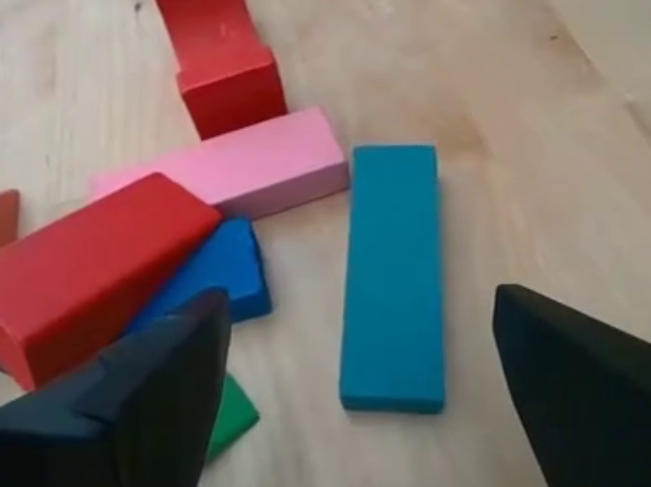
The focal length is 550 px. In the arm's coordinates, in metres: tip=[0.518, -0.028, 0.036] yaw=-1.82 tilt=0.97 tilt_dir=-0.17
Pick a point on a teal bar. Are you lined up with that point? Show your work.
Teal bar: pixel (393, 276)
Going straight down, the gripper lands at: (369, 362)
Offset right in the image ≈ 0.007 m
Offset up in the image ≈ 0.021 m
Image right, in the arm's axes = (cos(yaw), sin(yaw)) = (cos(-1.82), sin(-1.82)) = (-0.247, -0.969)
Image up, in the arm's axes = (-sin(yaw), cos(yaw)) = (0.969, -0.247)
Move = offset right · image right + offset up · image up = 0.007 · (-0.247, -0.969) + 0.021 · (0.969, -0.247) = (0.019, -0.012) m
Target = tip + move = (0.518, -0.028) + (0.019, -0.012) = (0.537, -0.040) m
Distance to move = √(0.019² + (-0.012)²) = 0.022 m
Lined up (within 0.02 m)? 0.022 ≥ 0.02, so no
